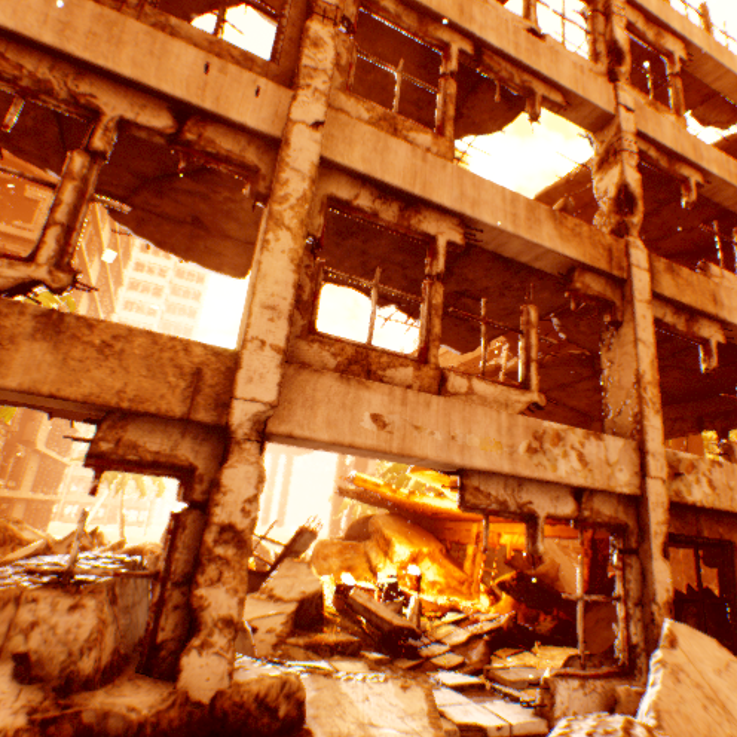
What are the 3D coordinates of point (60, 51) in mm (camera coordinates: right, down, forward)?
(-2692, -2774, 4301)

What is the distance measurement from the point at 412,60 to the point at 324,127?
3284 mm

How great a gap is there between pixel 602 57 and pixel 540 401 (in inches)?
260

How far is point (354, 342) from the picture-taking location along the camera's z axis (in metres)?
4.89

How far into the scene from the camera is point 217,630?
356cm

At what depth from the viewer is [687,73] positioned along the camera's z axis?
33.4 ft

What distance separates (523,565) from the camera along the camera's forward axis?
18.3 meters

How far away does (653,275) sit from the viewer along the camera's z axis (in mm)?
6989

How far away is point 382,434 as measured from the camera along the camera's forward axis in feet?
15.0

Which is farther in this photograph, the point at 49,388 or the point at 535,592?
the point at 535,592

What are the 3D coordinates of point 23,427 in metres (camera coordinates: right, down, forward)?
(-22.01, 3.78, 31.06)

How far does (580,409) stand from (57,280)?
493 inches

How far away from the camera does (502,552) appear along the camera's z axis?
61.6ft

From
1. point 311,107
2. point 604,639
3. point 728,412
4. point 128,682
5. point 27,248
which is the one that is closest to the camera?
point 128,682

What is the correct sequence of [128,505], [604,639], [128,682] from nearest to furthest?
[128,682]
[604,639]
[128,505]

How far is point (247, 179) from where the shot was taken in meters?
4.90

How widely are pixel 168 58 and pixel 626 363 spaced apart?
640cm

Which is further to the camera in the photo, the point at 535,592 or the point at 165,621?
the point at 535,592

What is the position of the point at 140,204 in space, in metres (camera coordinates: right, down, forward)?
(-3.17, -2.28, 6.77)

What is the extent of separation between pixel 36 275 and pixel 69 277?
22 cm

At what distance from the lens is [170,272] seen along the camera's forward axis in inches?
2732

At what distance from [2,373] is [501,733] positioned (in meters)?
5.24

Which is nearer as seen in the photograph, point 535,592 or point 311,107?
point 311,107
